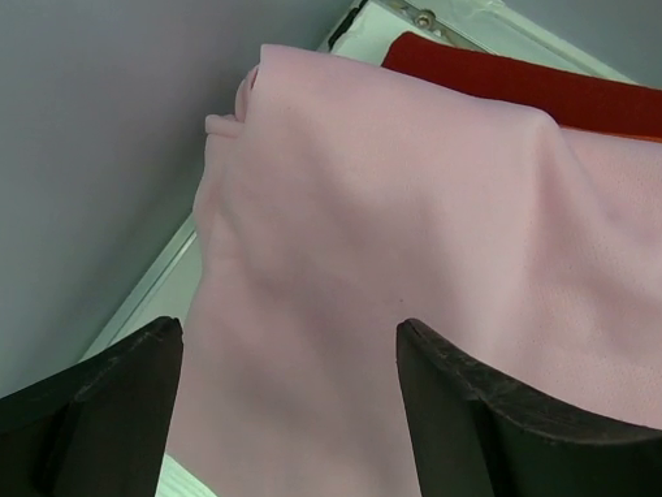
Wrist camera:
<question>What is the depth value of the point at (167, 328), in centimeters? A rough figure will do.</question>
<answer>13</answer>
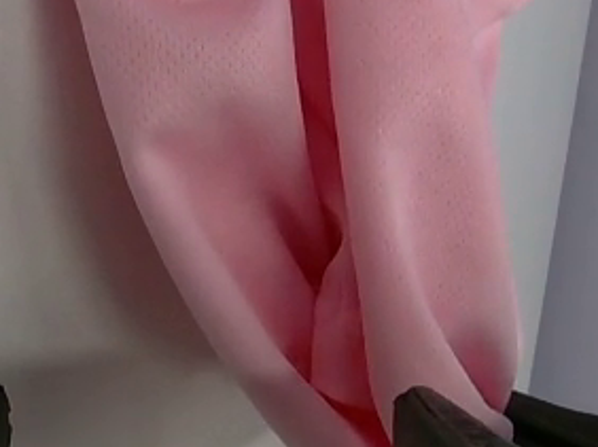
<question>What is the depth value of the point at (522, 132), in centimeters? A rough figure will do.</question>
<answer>54</answer>
